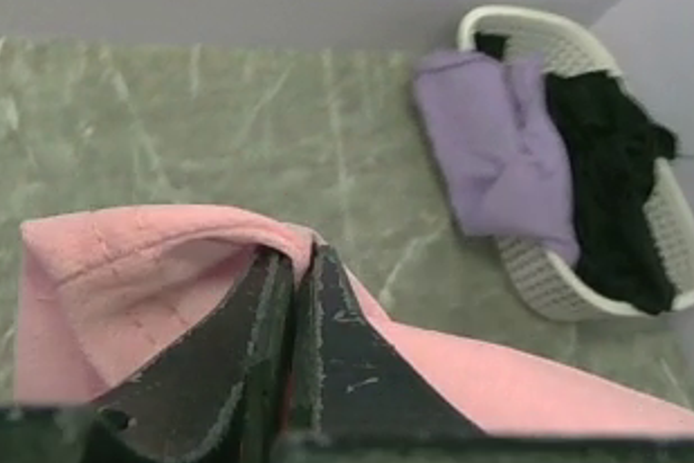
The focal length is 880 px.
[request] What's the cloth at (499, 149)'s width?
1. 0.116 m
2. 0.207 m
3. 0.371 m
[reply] 1
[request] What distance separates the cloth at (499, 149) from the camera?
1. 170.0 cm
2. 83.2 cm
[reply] 2
